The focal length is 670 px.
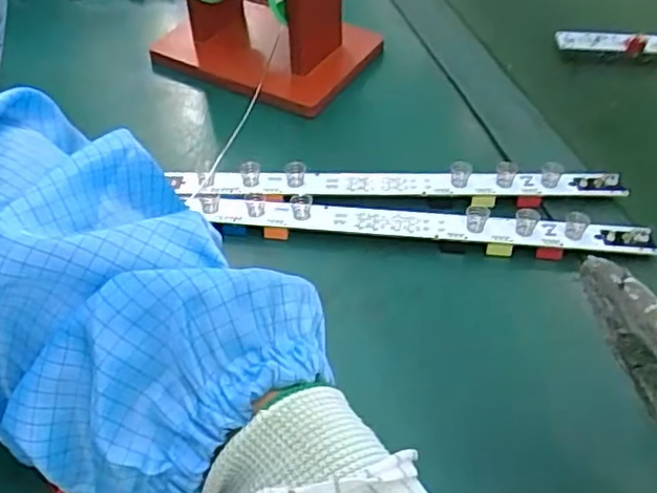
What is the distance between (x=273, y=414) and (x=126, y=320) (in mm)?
49

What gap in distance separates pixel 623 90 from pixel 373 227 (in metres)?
0.229

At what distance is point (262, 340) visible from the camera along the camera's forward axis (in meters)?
0.196

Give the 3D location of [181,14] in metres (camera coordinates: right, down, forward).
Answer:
(-0.117, -0.184, 0.527)

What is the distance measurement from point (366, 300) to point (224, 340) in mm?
143

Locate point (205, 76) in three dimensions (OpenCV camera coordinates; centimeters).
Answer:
(-8.4, -11.6, 45.3)

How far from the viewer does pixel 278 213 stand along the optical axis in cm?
35.9

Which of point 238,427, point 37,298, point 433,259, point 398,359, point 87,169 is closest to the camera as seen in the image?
point 238,427

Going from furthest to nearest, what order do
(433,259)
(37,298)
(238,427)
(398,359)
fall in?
(433,259) > (398,359) > (37,298) > (238,427)

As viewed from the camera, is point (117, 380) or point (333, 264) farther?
point (333, 264)

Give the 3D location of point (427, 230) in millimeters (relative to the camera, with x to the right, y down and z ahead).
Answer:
(52, -8, 347)

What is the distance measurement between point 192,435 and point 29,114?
16.6cm

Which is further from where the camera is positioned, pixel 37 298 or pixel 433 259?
pixel 433 259

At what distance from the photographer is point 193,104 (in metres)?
0.441

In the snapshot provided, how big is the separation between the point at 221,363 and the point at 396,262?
16.3cm

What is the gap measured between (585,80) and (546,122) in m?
0.059

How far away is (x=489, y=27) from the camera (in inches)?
20.05

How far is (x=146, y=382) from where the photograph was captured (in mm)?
194

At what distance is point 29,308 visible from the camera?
20.8 cm

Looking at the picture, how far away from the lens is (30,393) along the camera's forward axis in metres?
0.197

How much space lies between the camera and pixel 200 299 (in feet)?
0.613

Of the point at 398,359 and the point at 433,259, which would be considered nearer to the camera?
the point at 398,359

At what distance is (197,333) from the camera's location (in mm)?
189
